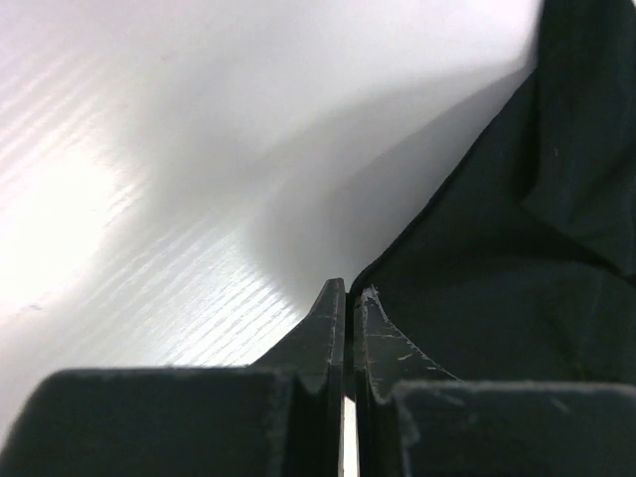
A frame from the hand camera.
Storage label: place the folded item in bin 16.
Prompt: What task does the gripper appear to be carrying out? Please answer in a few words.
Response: Gripping a cloth's edge

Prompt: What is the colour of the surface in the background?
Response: The surface in the background is white.

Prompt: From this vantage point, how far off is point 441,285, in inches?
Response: 9 inches

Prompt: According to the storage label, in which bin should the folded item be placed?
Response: The folded item should be placed in bin 16.

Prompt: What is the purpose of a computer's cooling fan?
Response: A cooling fan moves air through the computer to carry heat away from its components.

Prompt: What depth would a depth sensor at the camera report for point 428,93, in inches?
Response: 8 inches

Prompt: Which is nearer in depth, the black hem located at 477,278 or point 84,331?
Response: point 84,331

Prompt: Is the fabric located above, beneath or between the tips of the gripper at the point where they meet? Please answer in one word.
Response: Between

